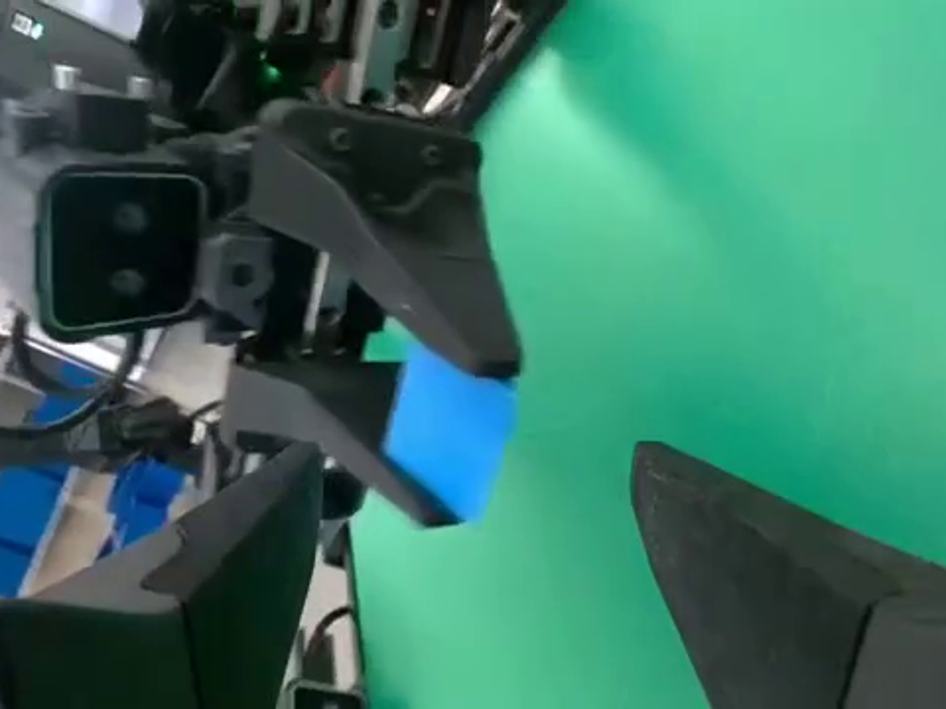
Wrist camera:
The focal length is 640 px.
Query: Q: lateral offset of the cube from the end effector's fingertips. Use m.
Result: Left 0.004 metres.
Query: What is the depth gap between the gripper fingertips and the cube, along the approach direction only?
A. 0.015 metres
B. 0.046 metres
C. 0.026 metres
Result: A. 0.015 metres
